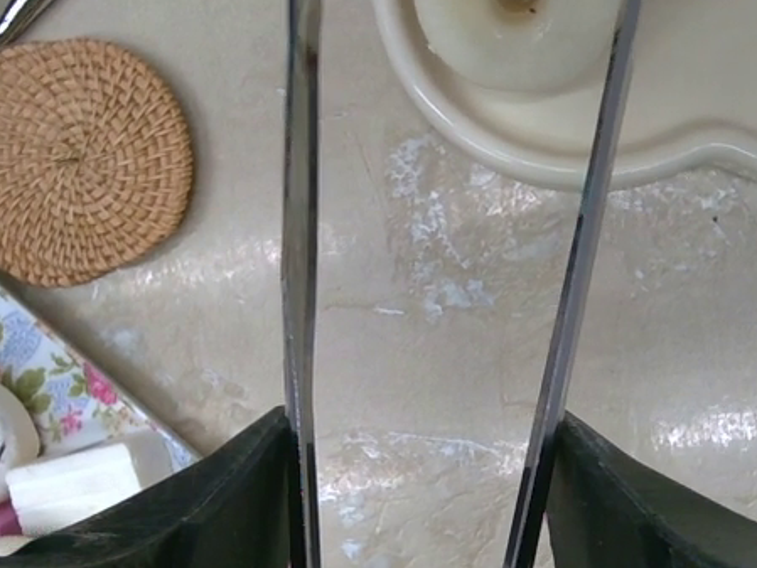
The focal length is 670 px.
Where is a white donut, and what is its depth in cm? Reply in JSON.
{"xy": [518, 4], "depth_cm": 24.6}
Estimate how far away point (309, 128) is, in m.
0.275
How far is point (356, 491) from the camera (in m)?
0.299
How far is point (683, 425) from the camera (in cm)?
26.8
